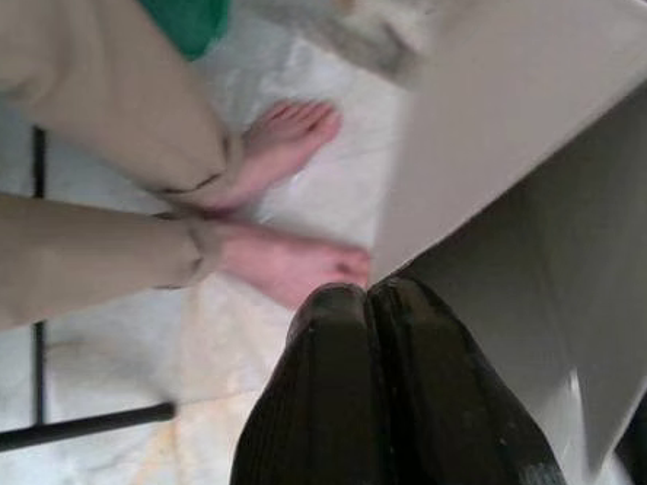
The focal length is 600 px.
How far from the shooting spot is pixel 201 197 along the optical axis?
64.9 cm

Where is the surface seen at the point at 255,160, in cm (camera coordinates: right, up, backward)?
(-8.0, 9.6, -70.5)

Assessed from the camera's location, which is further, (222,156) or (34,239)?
(222,156)

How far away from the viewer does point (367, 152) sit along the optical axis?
0.734 m

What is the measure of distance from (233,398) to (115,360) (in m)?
0.200

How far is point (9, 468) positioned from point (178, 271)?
20.83 inches

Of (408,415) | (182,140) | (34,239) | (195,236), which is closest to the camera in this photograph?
(408,415)

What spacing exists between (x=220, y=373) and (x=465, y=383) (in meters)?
0.738

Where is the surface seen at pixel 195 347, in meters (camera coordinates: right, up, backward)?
(-0.171, -0.142, -0.790)

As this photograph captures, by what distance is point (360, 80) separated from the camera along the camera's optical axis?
2.458 ft

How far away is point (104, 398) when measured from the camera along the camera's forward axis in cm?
84.1

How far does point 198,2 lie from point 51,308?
47.7cm

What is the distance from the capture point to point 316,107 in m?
0.736

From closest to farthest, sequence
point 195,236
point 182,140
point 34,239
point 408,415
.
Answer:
point 408,415
point 34,239
point 182,140
point 195,236

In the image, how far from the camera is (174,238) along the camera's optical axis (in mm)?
602

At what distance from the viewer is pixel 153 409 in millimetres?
765

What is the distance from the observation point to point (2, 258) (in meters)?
0.420

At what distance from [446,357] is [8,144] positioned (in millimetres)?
1033

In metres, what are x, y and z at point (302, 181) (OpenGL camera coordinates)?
(-0.027, 0.078, -0.763)

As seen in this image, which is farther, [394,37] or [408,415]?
[394,37]

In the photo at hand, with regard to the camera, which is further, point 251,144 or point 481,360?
point 251,144

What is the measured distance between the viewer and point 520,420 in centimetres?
6.4
